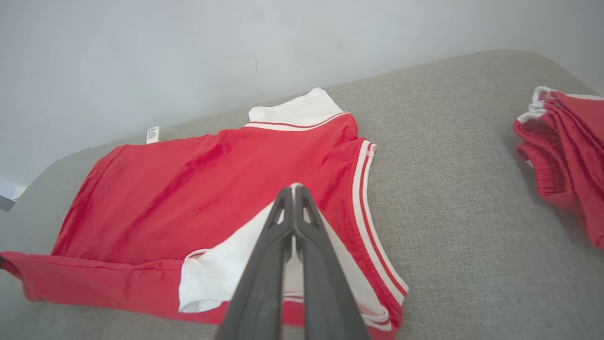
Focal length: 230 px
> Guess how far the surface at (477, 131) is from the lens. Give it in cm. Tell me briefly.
The camera is separated from the surface at (477, 131) by 25.6 centimetres.
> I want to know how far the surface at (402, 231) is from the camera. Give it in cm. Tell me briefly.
Along the camera's viewing axis, the surface at (402, 231) is 21.2 centimetres out.
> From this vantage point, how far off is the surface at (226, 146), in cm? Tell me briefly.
The surface at (226, 146) sits 33.0 centimetres from the camera.
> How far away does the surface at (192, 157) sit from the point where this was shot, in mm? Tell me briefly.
The depth of the surface at (192, 157) is 327 millimetres.
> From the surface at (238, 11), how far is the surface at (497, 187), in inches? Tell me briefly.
Straight-line distance, the surface at (238, 11) to the surface at (497, 187): 19.7 inches.
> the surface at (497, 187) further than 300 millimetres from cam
no
